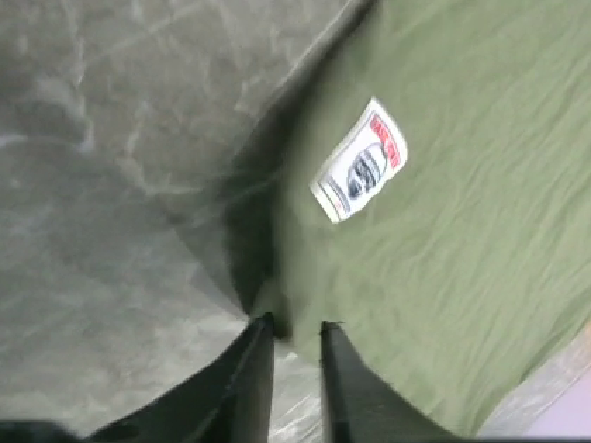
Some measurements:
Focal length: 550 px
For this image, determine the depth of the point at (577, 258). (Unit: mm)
Roughly 432 mm.
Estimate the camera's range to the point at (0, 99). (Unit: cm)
Roughly 13.1 cm.
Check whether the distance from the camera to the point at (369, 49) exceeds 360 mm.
No.
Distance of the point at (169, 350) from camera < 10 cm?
No.
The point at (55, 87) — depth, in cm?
Roughly 13.6 cm.
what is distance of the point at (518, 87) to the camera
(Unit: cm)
Roughly 24.2 cm.
